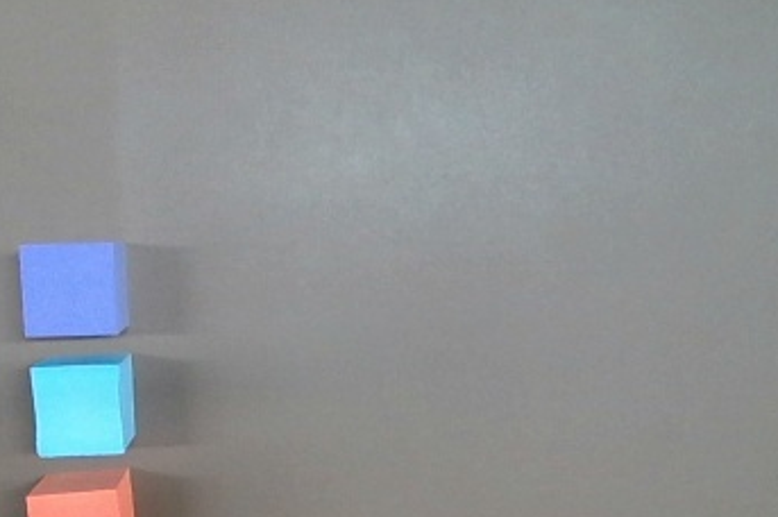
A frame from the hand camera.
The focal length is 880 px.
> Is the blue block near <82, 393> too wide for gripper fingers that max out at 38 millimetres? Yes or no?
Yes.
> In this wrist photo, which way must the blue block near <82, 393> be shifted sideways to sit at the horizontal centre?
right
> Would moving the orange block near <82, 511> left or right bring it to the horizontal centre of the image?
right
